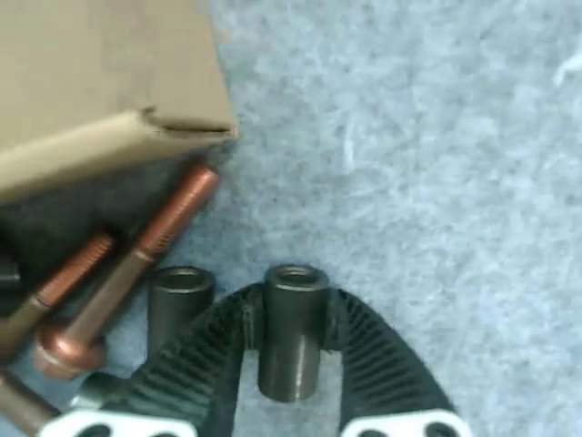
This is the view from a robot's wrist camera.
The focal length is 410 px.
z offset point (135, 88) from point (189, 379)	1 in
the copper-coloured metal bolts at pixel (174, 214) distance from lens	5 in
point (447, 416) distance from viewpoint	3 in
distance from camera to point (21, 63)	4 in
point (107, 281) depth from viewpoint	5 in
Distance (point (447, 416), the copper-coloured metal bolts at pixel (174, 214))	3 in
line length point (135, 88) to point (189, 379)	3 in
